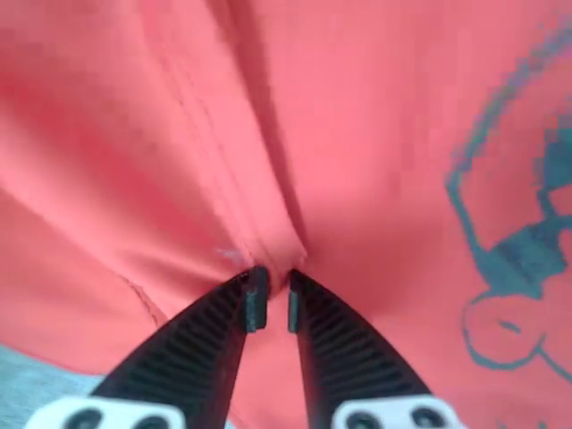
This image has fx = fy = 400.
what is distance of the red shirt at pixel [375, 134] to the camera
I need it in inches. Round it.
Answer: 4 inches
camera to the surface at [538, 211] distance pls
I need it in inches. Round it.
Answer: 4 inches
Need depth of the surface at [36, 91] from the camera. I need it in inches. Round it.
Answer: 4 inches
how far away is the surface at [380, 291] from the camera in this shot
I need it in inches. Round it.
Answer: 5 inches
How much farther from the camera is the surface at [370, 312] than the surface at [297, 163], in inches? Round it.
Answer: 1 inch
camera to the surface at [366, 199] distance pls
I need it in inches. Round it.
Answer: 4 inches
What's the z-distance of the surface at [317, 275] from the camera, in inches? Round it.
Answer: 5 inches
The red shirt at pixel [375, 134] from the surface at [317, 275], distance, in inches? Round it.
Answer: 2 inches
